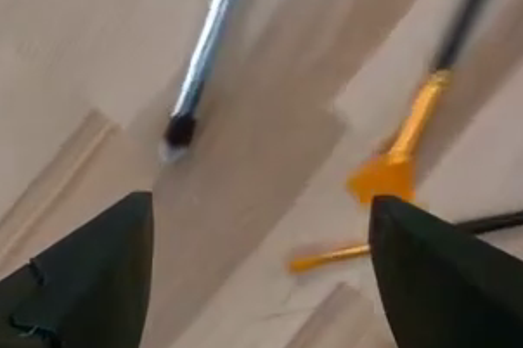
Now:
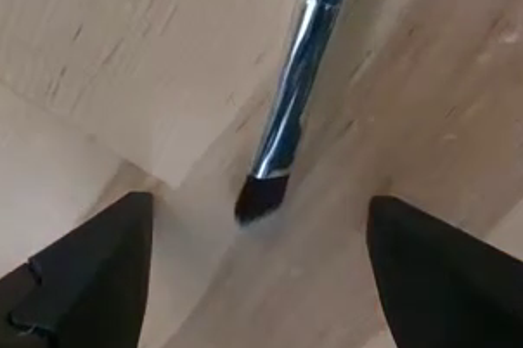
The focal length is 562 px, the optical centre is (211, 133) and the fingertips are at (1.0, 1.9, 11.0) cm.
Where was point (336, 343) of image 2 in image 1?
[223, 261]
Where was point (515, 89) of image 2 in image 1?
[317, 84]
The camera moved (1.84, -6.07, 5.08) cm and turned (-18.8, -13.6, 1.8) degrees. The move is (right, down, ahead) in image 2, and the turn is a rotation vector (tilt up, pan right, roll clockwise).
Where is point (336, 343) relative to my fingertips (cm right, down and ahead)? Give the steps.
In image 1: (223, 261)
Lens distortion: small
Corrected for the turn = (223, 261) rotated by (18.8, 13.6, -1.8) degrees = (360, 72)
Parallax in y = 72 − 343 = -271 px
Pixels from centre = 72 − 133 = -61 px
Depth = (focal length × move down − pixels from centre × move ahead) ÷ parallax = (562 × (-6.07) − (-61) × 5.08) ÷ (-271) = (-3411.34 − (-309.88)) ÷ (-271) = -3101.46 ÷ (-271) = 11.4 cm
Right of the camera = (x − centre x) × depth ÷ focal length = (336 − 211) × 11.4 ÷ 562 = 2.5 cm
Down from the camera = (y − centre y) × depth ÷ focal length = (343 − 133) × 11.4 ÷ 562 = 4.3 cm
From the fingertips = (right, down, depth) − fingertips = (2.5, 4.3, 11.4) − (1.0, 1.9, 11.0) = (1.5, 2.4, 0.4) cm
Is that point where the fingertips would close? no
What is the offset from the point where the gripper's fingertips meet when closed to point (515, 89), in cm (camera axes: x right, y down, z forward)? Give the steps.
In image 1: (317, 84)
Lens distortion: small
Corrected for the turn = (317, 84) rotated by (18.8, 13.6, -1.8) degrees = (478, -135)
Parallax in y = -135 − 89 = -224 px
Pixels from centre = -135 − 133 = -268 px
Depth = (focal length × move down − pixels from centre × move ahead) ÷ parallax = (562 × (-6.07) − (-268) × 5.08) ÷ (-224) = (-3411.34 − (-1361.44)) ÷ (-224) = -2049.9 ÷ (-224) = 9.2 cm
Right of the camera = (x − centre x) × depth ÷ focal length = (515 − 211) × 9.2 ÷ 562 = 5.0 cm
Down from the camera = (y − centre y) × depth ÷ focal length = (89 − 133) × 9.2 ÷ 562 = -0.7 cm
From the fingertips = (right, down, depth) − fingertips = (5.0, -0.7, 9.2) − (1.0, 1.9, 11.0) = (4.0, -2.6, -1.8) cm
Is that point where the fingertips would close? no
